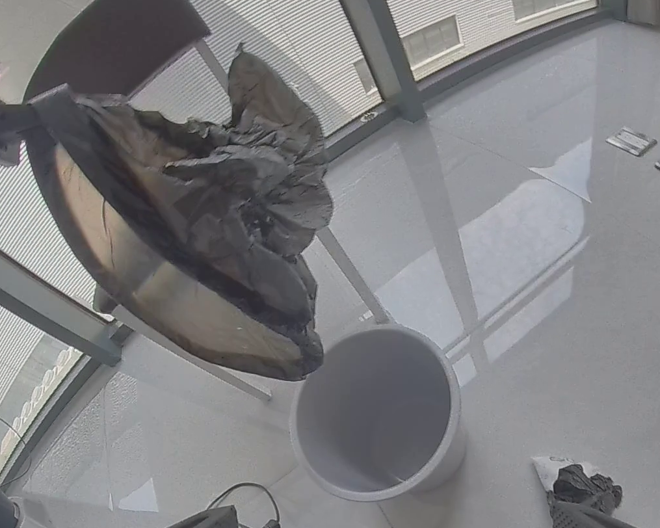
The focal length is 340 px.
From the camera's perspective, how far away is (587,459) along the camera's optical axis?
373 mm

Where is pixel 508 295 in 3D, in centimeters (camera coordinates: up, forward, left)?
(-5.4, 63.3, -36.5)

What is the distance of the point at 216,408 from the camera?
0.82m

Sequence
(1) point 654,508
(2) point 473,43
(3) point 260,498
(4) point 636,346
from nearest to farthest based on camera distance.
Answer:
(1) point 654,508 → (4) point 636,346 → (3) point 260,498 → (2) point 473,43

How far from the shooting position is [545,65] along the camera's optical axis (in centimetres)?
117.4

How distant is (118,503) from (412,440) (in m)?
0.94

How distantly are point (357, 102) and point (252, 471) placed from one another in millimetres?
1291

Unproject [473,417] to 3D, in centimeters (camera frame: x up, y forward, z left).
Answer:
(-26.6, 51.6, -25.2)

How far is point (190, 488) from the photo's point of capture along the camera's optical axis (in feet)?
2.32

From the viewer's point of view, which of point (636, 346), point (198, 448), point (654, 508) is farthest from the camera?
point (198, 448)

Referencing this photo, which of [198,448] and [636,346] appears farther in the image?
[198,448]

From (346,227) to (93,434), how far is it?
117.9 cm

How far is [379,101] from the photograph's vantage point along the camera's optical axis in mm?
1324

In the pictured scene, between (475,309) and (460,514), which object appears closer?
(460,514)

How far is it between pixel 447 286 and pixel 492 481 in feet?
1.38

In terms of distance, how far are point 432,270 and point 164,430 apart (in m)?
0.87

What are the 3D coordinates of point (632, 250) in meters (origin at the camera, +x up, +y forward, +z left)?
(0.066, 0.552, -0.635)

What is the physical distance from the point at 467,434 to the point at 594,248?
49.0 cm

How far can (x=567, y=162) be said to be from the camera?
2.592 ft

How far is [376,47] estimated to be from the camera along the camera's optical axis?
1094 mm

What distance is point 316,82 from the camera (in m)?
1.21

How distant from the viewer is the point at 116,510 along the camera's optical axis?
78.3 centimetres

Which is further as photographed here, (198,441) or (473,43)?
(473,43)
